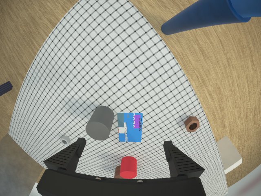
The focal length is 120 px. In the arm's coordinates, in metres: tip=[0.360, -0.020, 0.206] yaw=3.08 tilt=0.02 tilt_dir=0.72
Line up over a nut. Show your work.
Nut: at (193, 126)
Going straight down, the gripper lands at: (128, 101)
Offset right in the image ≈ 0.153 m
Offset up in the image ≈ -0.058 m
Image right, in the arm's axes = (cos(yaw), sin(yaw)) = (cos(3.08), sin(3.08)) = (-0.998, 0.062)
Image up, in the arm's axes = (-sin(yaw), cos(yaw)) = (-0.062, -0.998)
Move = offset right · image right + offset up · image up = 0.153 · (-0.998, 0.062) + (-0.058) · (-0.062, -0.998) = (-0.149, 0.067) m
New position = tip + move = (0.360, -0.020) + (-0.149, 0.067) = (0.211, 0.047) m
Distance to move = √((-0.149)² + 0.067²) = 0.163 m
Lined up already (within 0.02 m)? 0.163 ≥ 0.02, so no
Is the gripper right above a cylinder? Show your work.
Cylinder: at (100, 123)
Going straight down, the gripper lands at: (128, 101)
Offset right in the image ≈ -0.044 m
Offset up in the image ≈ -0.014 m
Image right, in the arm's axes = (cos(yaw), sin(yaw)) = (cos(3.08), sin(3.08)) = (-0.998, 0.062)
Image up, in the arm's axes = (-sin(yaw), cos(yaw)) = (-0.062, -0.998)
Move = offset right · image right + offset up · image up = -0.044 · (-0.998, 0.062) + (-0.014) · (-0.062, -0.998) = (0.045, 0.011) m
New position = tip + move = (0.360, -0.020) + (0.045, 0.011) = (0.405, -0.009) m
Distance to move = √(0.045² + 0.011²) = 0.046 m
Lined up (within 0.02 m)? 0.046 ≥ 0.02, so no
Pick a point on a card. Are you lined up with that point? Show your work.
Card: at (129, 126)
Going straight down, the gripper lands at: (128, 101)
Offset right in the image ≈ 0.003 m
Offset up in the image ≈ -0.063 m
Image right, in the arm's axes = (cos(yaw), sin(yaw)) = (cos(3.08), sin(3.08)) = (-0.998, 0.062)
Image up, in the arm's axes = (-sin(yaw), cos(yaw)) = (-0.062, -0.998)
Move = offset right · image right + offset up · image up = 0.003 · (-0.998, 0.062) + (-0.063) · (-0.062, -0.998) = (0.001, 0.063) m
New position = tip + move = (0.360, -0.020) + (0.001, 0.063) = (0.361, 0.043) m
Distance to move = √(0.001² + 0.063²) = 0.063 m
Lined up (within 0.02 m)? 0.063 ≥ 0.02, so no
